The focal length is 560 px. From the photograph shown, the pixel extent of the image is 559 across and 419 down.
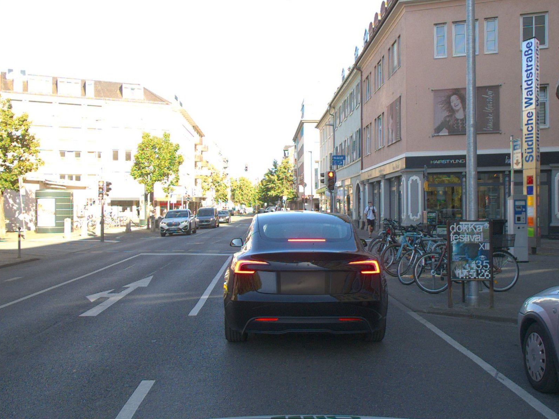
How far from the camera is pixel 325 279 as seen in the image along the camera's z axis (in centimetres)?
575

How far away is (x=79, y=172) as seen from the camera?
261ft

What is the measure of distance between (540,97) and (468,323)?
1197 centimetres

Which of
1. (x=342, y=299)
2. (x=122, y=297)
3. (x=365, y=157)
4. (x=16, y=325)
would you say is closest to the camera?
(x=342, y=299)

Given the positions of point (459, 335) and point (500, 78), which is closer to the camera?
point (459, 335)

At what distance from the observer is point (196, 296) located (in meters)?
9.80

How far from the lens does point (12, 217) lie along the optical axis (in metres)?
40.5

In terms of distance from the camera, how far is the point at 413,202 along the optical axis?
89.0 feet

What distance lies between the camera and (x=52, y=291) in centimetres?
1075

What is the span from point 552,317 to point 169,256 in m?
14.7

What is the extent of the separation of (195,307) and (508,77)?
22102 millimetres

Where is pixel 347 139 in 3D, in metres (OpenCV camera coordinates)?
(5.60, -5.51, 46.36)

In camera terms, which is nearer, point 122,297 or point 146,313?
point 146,313

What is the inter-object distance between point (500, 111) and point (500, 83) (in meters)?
1.22

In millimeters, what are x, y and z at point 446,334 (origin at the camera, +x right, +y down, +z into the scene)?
(2037, 1450, 6857)

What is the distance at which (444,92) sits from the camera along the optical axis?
87.7 ft

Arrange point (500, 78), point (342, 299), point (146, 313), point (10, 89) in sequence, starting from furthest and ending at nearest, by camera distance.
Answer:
1. point (10, 89)
2. point (500, 78)
3. point (146, 313)
4. point (342, 299)

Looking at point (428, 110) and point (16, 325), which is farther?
point (428, 110)

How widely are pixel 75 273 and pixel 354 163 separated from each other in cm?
3142

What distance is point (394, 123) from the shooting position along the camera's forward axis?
97.2 ft

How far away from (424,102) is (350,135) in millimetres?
18139

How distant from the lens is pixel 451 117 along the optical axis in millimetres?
26633

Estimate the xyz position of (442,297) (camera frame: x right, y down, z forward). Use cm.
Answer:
(276, 142, 955)
